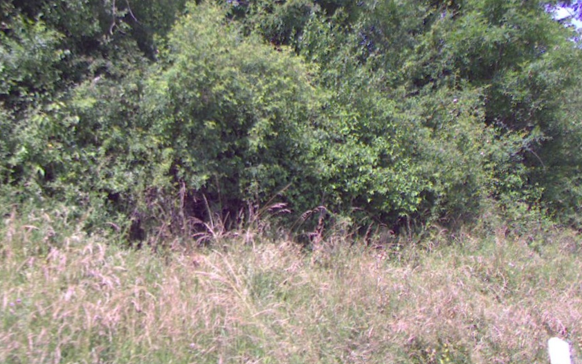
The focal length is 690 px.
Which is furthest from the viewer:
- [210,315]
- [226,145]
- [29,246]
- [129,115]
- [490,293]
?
[490,293]

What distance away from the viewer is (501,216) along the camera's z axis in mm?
14737

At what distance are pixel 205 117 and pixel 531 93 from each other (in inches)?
399

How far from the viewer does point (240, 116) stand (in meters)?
8.95

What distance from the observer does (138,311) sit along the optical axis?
5242 mm

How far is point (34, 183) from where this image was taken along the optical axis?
731cm

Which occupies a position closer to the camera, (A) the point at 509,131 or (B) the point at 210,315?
(B) the point at 210,315

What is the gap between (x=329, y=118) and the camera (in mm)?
10399

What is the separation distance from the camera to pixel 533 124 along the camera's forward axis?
16643mm

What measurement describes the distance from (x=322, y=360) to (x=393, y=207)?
6267 mm

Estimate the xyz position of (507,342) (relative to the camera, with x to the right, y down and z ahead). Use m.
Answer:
(2.65, 1.94, 8.87)

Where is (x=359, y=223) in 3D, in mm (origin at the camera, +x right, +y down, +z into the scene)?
(1061, 657, 11284)

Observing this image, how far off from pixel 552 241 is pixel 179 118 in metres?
9.77

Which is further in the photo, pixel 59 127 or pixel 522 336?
pixel 522 336

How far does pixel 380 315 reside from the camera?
25.4 ft

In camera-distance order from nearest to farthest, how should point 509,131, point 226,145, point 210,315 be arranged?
point 210,315 → point 226,145 → point 509,131

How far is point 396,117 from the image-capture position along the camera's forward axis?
1184cm

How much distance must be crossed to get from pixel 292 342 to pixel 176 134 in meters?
3.10

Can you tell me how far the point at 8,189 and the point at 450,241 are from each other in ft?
28.5

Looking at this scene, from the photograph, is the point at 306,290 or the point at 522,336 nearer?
the point at 306,290

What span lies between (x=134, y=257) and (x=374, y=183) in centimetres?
490

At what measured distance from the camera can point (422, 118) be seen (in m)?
14.1

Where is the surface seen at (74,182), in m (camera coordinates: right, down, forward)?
(-2.34, -0.01, 7.24)
